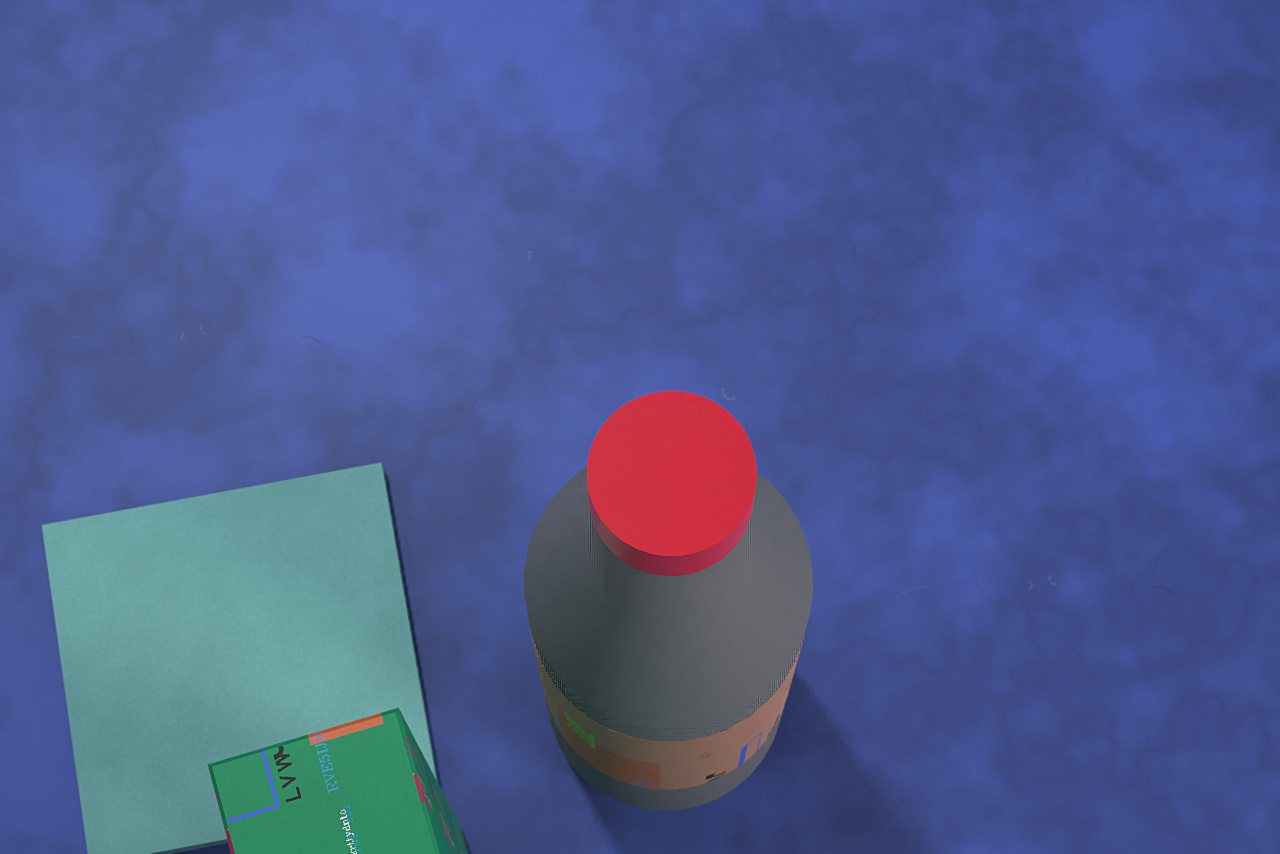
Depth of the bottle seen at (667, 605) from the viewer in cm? 54.2 cm
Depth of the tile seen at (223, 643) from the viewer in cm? 72.5 cm
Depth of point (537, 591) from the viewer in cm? 58.7 cm
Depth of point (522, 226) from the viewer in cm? 76.1 cm
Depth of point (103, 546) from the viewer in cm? 73.1 cm
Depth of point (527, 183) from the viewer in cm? 76.4 cm
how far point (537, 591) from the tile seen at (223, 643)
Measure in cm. 16.3 cm
